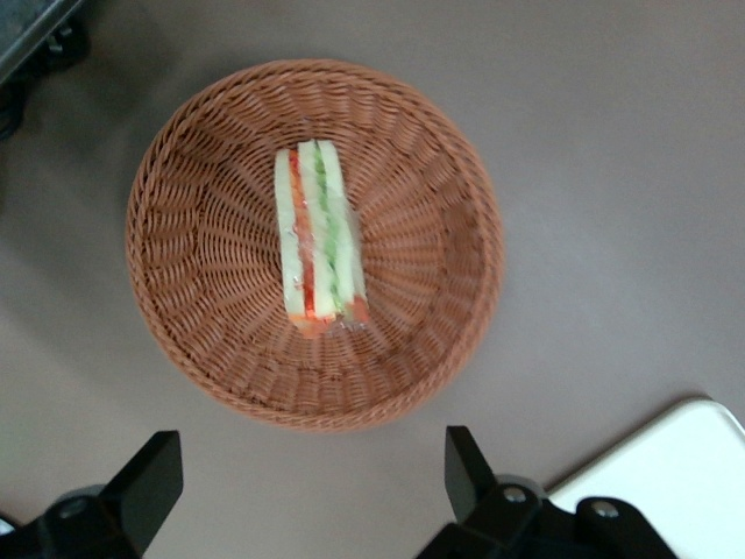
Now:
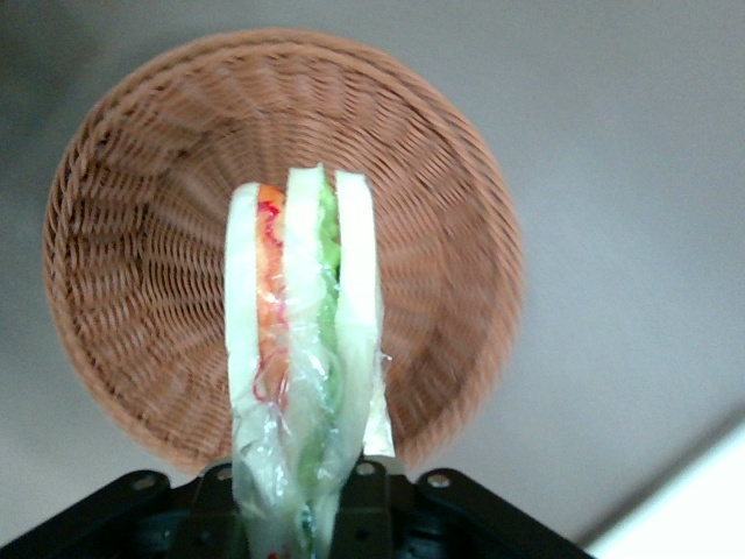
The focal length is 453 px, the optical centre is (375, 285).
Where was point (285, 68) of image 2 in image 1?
[332, 90]
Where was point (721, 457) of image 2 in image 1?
[656, 435]
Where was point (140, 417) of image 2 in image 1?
[188, 356]
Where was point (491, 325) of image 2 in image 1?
[474, 305]
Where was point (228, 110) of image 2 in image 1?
[282, 117]
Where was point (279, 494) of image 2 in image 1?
moved
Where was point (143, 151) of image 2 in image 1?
[210, 144]
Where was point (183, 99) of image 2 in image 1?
[248, 107]
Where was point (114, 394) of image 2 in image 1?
[170, 336]
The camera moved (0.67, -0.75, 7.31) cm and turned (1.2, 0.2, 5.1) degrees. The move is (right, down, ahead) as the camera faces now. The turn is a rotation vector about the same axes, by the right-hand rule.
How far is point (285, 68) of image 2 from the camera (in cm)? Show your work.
Match in image 1: (332, 90)
Lens distortion: small
Without the rotation = (332, 90) rotated by (-1.2, -0.2, -5.1) degrees = (314, 106)
Parallax in y = 106 − 68 = 38 px
Pixels from centre = 106 − 285 = -179 px
Depth = (focal length × move down − pixels from centre × move ahead) / parallax = (453 × (-0.75) − (-179) × 7.31) / 38 = (-339.75 − (-1308.49)) / 38 = 968.74 / 38 = 25.5 cm
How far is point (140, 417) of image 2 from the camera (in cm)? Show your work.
Match in image 1: (188, 356)
Lens distortion: small
Without the rotation = (188, 356) rotated by (-1.2, -0.2, -5.1) degrees = (193, 382)
Parallax in x = 193 − 140 = 53 px
Pixels from centre = 193 − 375 = -182 px
Depth = (focal length × move right − pixels from centre × move ahead) / parallax = (453 × 0.67 − (-182) × 7.31) / 53 = (303.51 − (-1330.42)) / 53 = 1633.93 / 53 = 30.8 cm
